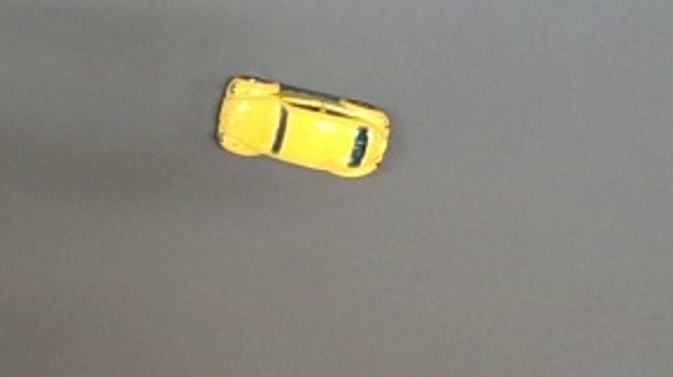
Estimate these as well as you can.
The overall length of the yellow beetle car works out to 0.107 m.
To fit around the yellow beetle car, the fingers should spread 0.047 m.
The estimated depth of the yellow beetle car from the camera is 0.559 m.
